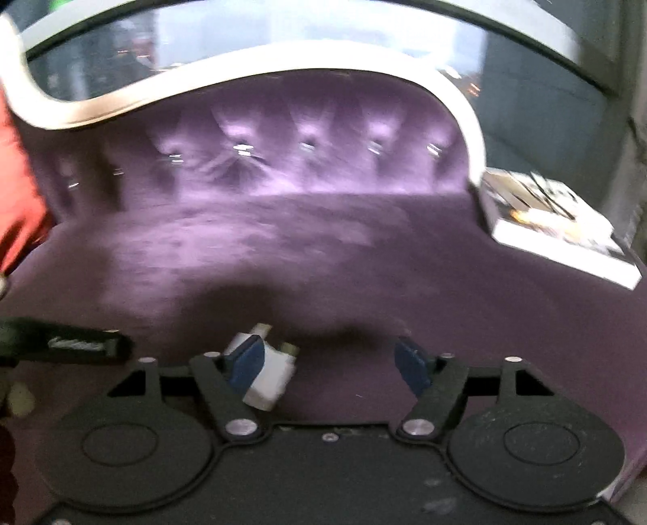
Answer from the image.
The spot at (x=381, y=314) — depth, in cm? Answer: I'd estimate 23.3 centimetres.
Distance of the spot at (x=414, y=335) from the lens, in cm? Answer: 21.8 centimetres or so.
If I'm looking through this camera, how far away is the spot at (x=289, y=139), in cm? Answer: Somewhere near 37.1 centimetres.
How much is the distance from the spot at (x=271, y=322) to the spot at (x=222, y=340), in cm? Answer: Estimated: 3.9 centimetres.
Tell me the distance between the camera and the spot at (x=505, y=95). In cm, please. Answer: About 69.0 centimetres.
